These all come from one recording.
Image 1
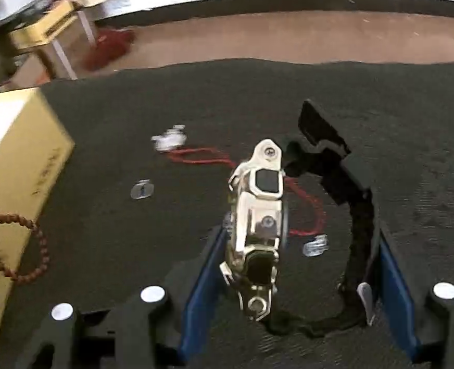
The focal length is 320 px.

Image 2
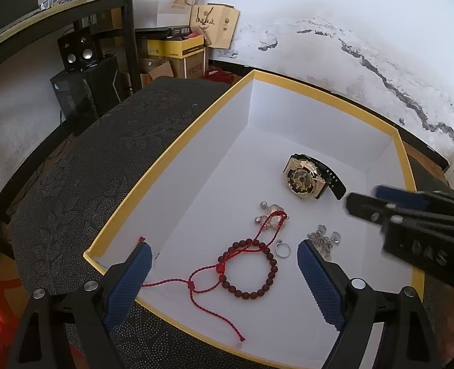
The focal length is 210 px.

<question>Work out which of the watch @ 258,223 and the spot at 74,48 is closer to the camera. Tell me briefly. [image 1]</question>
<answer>I'd say the watch @ 258,223.</answer>
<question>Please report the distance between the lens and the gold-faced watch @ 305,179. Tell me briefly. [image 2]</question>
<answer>Maybe 0.244 meters.</answer>
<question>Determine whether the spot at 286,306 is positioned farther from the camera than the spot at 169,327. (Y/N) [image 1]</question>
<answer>Y</answer>
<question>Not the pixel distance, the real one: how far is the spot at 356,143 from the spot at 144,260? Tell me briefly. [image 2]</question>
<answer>roughly 0.320 meters</answer>
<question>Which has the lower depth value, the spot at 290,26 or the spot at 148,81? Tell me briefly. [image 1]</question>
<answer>That's the spot at 148,81.</answer>
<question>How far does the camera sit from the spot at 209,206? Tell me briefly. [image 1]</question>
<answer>Around 0.321 meters.</answer>
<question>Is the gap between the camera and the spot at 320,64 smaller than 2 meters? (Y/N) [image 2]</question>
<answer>Y</answer>
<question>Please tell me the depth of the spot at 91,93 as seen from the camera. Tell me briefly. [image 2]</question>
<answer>Around 0.696 meters.</answer>
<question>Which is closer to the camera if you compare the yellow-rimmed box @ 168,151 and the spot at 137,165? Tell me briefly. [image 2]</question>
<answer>The yellow-rimmed box @ 168,151 is nearer.</answer>
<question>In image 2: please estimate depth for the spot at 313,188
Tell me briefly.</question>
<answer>The depth is 0.239 meters.</answer>
